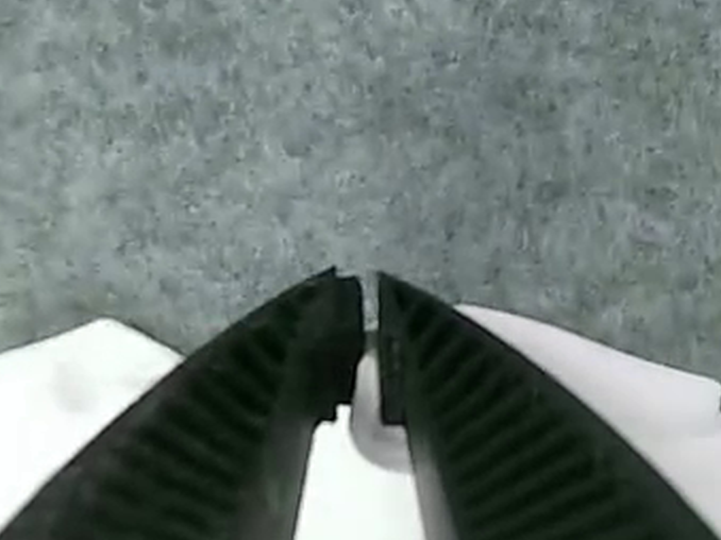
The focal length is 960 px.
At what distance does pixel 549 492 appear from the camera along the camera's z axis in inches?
3.81

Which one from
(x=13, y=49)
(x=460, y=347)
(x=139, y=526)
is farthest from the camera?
(x=13, y=49)

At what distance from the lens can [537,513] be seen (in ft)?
0.310

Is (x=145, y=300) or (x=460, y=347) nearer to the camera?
(x=460, y=347)

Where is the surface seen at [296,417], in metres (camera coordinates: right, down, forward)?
(-0.007, 0.017, 0.116)

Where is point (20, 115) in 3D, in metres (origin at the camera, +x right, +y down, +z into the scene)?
(-0.051, -0.024, 0.149)

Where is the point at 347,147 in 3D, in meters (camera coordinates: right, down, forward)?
(-0.002, -0.019, 0.152)

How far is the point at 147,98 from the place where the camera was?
0.150 m

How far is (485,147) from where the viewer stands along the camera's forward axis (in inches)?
6.01

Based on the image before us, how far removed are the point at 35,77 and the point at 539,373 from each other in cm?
8.8

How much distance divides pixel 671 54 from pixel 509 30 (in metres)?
0.027

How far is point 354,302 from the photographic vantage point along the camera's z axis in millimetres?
135

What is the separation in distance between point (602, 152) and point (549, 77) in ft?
0.049

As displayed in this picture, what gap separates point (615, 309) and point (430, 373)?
0.052 metres

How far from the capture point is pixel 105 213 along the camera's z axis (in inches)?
5.99

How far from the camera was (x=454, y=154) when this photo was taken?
15.3 cm

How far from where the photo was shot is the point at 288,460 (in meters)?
0.112

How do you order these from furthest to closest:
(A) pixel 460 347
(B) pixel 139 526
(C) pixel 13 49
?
(C) pixel 13 49 > (A) pixel 460 347 > (B) pixel 139 526

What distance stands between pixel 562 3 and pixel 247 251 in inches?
2.52

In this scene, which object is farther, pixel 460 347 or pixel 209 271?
pixel 209 271

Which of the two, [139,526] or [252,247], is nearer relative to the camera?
[139,526]

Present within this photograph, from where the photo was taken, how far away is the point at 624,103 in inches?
6.01
